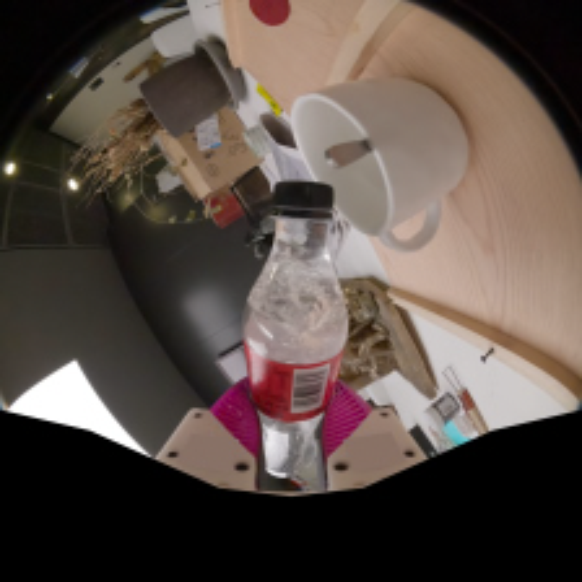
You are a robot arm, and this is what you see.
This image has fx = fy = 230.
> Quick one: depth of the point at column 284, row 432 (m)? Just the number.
0.115
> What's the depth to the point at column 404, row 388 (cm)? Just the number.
68.6
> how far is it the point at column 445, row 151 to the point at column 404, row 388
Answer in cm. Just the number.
81.2
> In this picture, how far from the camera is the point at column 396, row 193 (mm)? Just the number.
77
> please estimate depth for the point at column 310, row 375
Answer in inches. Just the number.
3.7
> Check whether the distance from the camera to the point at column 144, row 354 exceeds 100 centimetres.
Yep
